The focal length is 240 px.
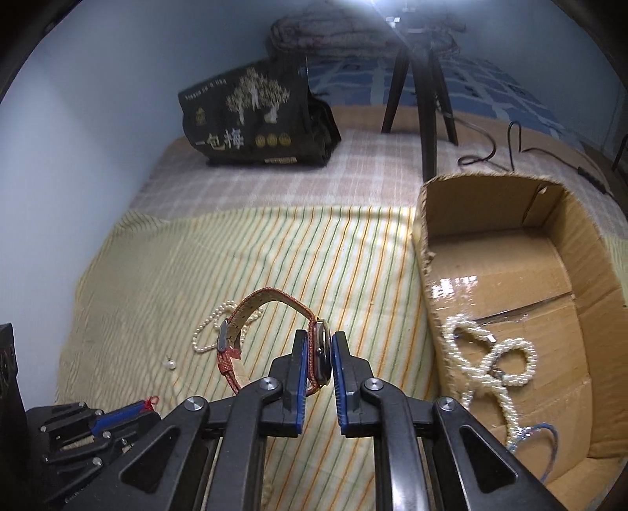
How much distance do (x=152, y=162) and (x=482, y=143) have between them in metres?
0.646

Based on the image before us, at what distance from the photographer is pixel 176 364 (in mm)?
191

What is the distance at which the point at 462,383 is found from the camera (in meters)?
0.124

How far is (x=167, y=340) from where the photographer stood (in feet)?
0.674

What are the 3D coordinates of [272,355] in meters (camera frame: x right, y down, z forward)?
(-0.034, 0.064, 0.177)

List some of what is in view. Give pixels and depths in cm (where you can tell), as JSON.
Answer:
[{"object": "thick white beaded pearl rope", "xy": [491, 354]}, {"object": "open brown cardboard box", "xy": [581, 275]}, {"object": "thin blue cord", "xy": [550, 432]}, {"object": "black tripod", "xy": [424, 98], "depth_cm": 18.0}, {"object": "red woven strap", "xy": [267, 294], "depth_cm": 12.6}]

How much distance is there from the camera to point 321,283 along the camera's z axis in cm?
19.8

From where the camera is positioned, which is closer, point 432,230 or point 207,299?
point 432,230

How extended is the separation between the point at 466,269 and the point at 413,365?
0.087 meters

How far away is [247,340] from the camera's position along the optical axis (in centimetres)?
18.9

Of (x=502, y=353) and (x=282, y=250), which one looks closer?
(x=502, y=353)

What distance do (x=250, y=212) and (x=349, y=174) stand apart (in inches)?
4.81

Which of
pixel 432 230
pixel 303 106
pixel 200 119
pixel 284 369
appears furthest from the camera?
pixel 200 119

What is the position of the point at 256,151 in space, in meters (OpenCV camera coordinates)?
(-0.079, -0.161, 0.284)

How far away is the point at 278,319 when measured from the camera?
19.2cm

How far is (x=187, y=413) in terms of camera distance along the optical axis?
0.193 feet

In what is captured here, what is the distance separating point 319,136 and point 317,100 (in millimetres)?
46

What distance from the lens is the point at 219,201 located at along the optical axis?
291 millimetres
